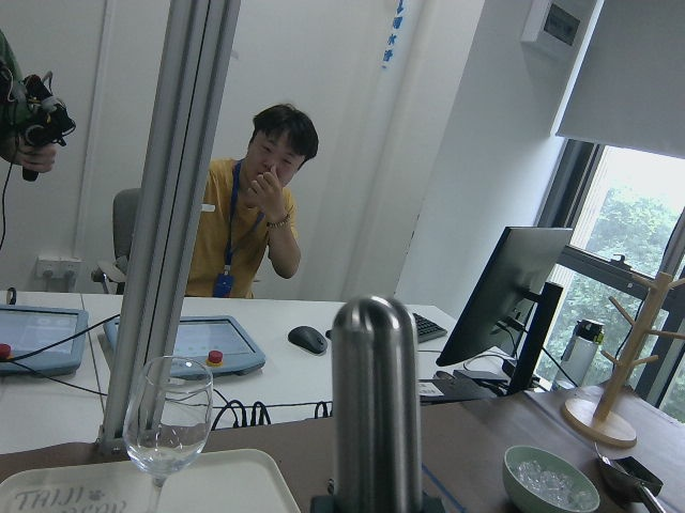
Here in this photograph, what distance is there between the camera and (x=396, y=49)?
95.68 inches

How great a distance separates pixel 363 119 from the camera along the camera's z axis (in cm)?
265.8

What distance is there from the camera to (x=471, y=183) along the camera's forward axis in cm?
252.4

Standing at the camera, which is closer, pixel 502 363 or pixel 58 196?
pixel 502 363

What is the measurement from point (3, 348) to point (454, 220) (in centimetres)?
208.9

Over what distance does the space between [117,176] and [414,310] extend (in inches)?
59.46

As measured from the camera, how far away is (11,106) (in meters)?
1.03

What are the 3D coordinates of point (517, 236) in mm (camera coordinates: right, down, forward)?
(342, -45, 977)

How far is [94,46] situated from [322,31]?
3.507ft

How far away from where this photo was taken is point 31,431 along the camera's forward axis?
752 millimetres

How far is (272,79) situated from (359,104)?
0.48 m

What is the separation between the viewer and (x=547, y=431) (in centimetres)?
96.1

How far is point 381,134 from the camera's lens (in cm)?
257.5

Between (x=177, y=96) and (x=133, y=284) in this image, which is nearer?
(x=177, y=96)

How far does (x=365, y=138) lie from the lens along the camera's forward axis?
2566 mm

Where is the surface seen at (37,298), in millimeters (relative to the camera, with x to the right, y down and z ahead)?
(-693, 89, 1129)

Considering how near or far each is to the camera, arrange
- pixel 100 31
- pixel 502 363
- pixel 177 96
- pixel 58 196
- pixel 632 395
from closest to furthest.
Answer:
pixel 177 96, pixel 632 395, pixel 502 363, pixel 100 31, pixel 58 196

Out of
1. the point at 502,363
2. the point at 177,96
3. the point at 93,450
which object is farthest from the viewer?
the point at 502,363

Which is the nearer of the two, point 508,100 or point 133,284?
point 133,284

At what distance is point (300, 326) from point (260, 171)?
1.578ft

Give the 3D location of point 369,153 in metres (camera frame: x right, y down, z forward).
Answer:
(0.139, -0.553, 2.592)

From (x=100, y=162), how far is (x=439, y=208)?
1.60 metres

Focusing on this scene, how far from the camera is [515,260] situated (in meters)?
1.04
